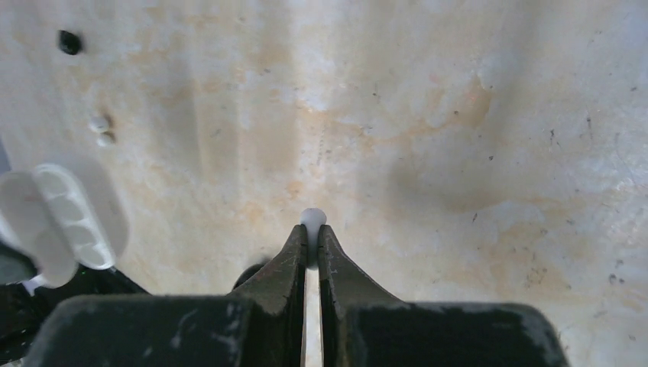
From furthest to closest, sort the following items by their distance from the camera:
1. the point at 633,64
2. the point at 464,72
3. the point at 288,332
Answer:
the point at 464,72 → the point at 633,64 → the point at 288,332

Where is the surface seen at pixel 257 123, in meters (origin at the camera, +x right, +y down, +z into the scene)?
(-0.041, -0.039, 0.207)

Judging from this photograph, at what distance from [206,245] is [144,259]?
0.445 feet

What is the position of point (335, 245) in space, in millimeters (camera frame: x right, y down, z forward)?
(4, 21, 113)

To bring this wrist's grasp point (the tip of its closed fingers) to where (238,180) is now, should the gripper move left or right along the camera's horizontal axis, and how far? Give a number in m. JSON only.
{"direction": "left", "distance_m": 0.057}

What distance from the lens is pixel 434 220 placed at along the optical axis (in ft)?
0.536

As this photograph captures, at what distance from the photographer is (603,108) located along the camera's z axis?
11.5 centimetres

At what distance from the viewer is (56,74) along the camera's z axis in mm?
340

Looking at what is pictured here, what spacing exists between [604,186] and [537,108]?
0.037 metres

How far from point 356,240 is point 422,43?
0.110 m

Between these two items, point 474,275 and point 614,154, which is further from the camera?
point 474,275

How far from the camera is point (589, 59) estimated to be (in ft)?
0.369

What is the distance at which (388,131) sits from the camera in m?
0.162

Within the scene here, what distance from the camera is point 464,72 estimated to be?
0.135m

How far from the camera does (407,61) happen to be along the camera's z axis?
0.146 meters

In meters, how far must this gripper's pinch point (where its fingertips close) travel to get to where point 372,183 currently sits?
0.045

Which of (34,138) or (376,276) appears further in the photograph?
(34,138)

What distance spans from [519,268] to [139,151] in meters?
0.304

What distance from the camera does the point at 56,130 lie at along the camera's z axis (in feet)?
1.277

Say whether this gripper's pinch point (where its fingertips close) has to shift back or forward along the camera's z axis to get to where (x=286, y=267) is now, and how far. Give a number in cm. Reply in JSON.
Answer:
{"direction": "back", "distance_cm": 5.5}

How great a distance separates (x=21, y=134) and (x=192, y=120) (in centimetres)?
40.2

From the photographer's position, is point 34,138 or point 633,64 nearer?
point 633,64

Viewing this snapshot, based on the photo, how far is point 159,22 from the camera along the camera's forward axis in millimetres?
227

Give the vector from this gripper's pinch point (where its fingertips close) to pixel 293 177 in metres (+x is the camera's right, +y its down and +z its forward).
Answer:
(-0.015, -0.025, 0.057)

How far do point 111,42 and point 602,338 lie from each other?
368mm

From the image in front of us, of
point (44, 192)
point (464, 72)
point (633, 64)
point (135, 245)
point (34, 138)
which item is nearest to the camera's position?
point (633, 64)

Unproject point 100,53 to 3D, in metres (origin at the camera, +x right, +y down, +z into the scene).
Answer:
(-0.193, -0.114, 0.282)
